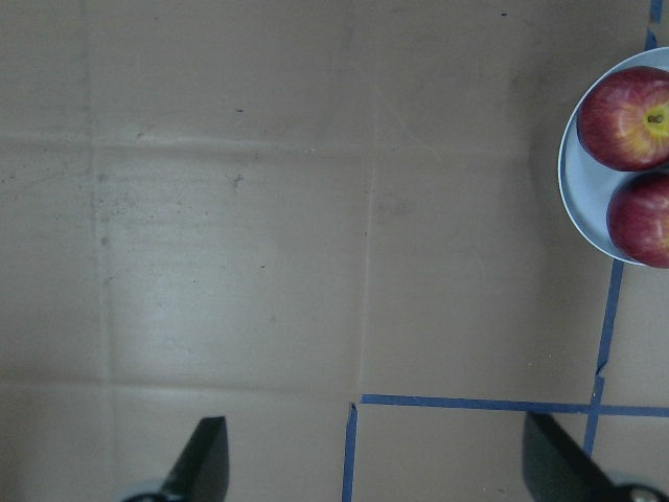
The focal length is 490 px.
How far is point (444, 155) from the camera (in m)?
0.429
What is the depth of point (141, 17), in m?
0.410
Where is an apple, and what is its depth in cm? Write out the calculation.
Position in the image: (623, 114)
Edge pixels: (623, 69), (623, 170)
Size in pixels = 170 - 69 = 101 px
Real size ≈ 7.6 cm
Depth = focal length · real size / size in pixels = 490 · 7.6 / 101 = 36.9 cm
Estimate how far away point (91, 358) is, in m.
0.470
